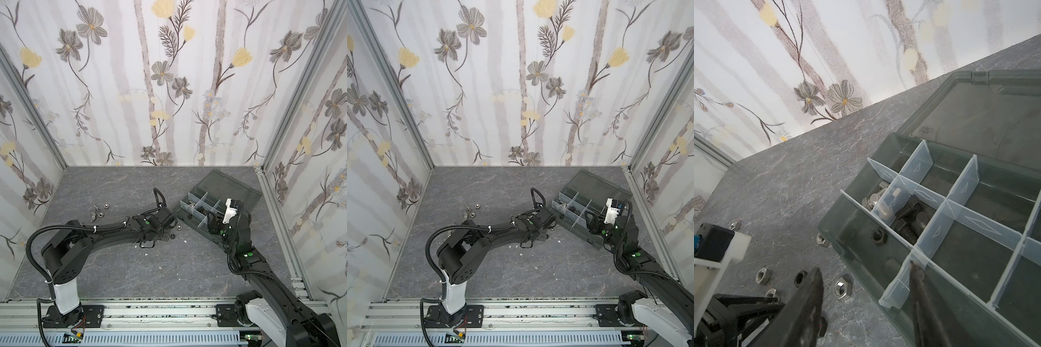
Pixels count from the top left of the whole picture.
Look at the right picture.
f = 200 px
Measure how far the organizer box at pixel (831, 223) is from the gripper's fingertips.
=> ~22.7 centimetres
